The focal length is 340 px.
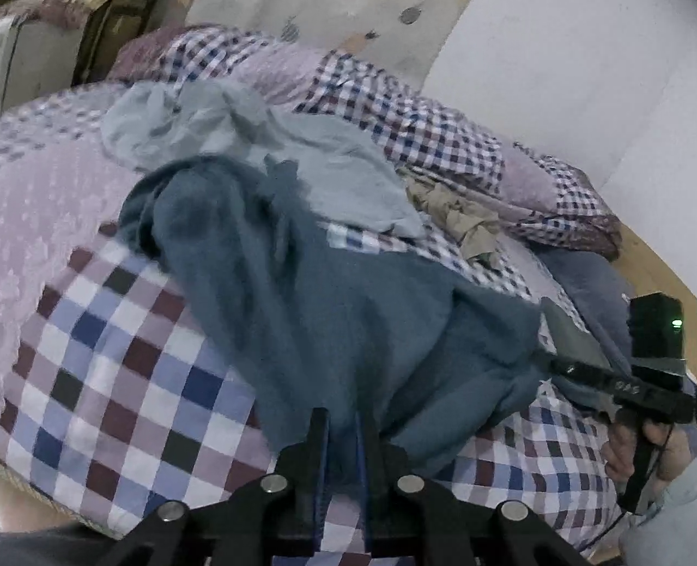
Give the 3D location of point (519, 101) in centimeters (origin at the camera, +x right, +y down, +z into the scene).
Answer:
(78.0, -87.1, 124.5)

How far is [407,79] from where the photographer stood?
1.260 metres

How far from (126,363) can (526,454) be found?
1.330 feet

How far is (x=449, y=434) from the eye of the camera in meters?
0.201

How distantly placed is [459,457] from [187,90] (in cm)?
74.9

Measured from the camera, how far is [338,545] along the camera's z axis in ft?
0.633

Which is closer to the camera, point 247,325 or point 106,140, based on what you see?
point 247,325

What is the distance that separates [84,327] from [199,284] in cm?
10.1

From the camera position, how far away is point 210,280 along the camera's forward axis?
22.8cm

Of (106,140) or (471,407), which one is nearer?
(471,407)

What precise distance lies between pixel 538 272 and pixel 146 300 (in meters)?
1.076

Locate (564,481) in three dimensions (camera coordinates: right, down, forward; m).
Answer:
(0.267, 0.227, 0.290)

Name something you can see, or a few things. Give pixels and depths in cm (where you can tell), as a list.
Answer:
- dark blue garment (347, 315)
- pale blue garment (260, 135): 60.8 cm
- checked bedspread (119, 369): 19.4 cm

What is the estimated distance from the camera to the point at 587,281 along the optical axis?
0.991 meters

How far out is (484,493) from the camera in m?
0.244

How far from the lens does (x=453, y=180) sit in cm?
98.1

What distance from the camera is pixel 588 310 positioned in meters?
0.900

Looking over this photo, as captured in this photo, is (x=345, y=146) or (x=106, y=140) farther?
(x=345, y=146)
